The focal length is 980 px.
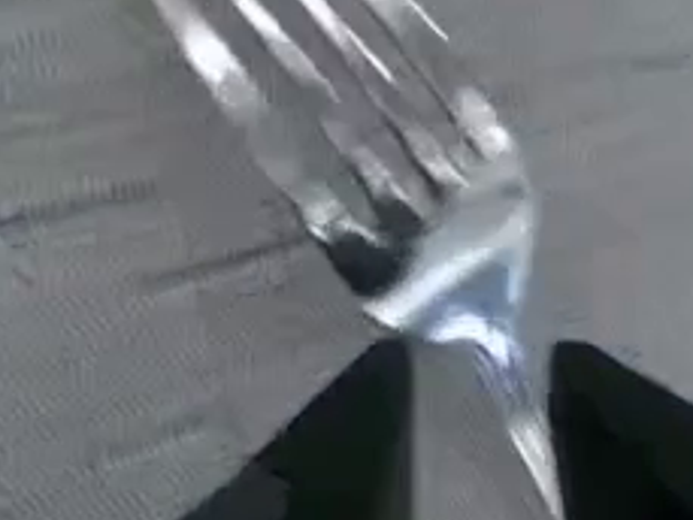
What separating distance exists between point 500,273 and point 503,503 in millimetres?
39

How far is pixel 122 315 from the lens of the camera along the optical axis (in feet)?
0.434

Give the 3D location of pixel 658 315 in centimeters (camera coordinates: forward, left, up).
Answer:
(17.0, -5.5, -1.0)

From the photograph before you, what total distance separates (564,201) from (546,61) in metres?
0.023

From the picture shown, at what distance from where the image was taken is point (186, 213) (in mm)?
133

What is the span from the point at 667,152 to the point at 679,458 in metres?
0.101

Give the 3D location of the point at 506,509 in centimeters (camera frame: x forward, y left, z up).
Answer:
(16.3, -2.7, -4.1)

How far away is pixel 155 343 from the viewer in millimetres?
135

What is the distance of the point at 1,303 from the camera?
0.416ft

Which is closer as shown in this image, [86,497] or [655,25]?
[86,497]

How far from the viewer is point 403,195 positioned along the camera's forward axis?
0.478 ft

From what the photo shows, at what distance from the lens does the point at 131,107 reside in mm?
128

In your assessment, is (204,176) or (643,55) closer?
(204,176)

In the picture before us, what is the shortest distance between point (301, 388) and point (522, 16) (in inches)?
2.61

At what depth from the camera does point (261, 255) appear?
0.138 metres

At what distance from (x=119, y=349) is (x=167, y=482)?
0.068ft

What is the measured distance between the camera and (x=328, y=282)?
0.472 ft

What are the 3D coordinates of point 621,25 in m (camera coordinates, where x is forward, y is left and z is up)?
(0.158, -0.046, 0.039)

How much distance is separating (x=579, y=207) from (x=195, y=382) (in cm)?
6.8

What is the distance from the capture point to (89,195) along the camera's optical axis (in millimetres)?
128
